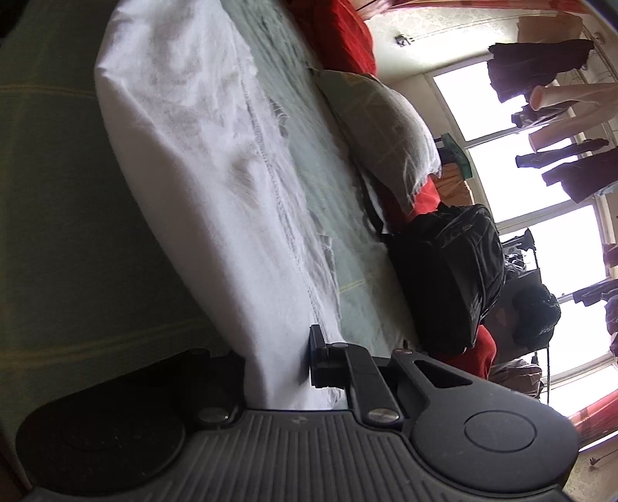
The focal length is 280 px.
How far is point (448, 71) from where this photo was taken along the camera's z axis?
1.959 meters

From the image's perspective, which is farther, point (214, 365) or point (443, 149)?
point (443, 149)

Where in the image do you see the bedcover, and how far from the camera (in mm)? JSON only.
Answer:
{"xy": [58, 192], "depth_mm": 100}

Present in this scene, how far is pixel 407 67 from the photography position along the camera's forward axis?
6.475 ft

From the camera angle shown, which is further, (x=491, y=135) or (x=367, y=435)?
(x=491, y=135)

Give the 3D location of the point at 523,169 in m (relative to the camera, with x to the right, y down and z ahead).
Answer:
(1.983, -0.847, 1.851)

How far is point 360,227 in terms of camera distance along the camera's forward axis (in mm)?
516

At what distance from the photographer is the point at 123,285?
4.84 inches

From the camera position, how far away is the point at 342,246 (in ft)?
1.342

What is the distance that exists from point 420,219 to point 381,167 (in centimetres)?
16.0

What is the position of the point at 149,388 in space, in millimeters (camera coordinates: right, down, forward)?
(-40, 33, 64)

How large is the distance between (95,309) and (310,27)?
1092 mm

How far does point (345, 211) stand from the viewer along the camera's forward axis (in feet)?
1.550

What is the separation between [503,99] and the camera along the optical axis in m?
1.580

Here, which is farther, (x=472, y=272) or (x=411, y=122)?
(x=411, y=122)

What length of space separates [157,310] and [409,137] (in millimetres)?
764

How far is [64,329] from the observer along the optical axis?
0.302 feet

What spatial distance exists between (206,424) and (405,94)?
2.844 meters
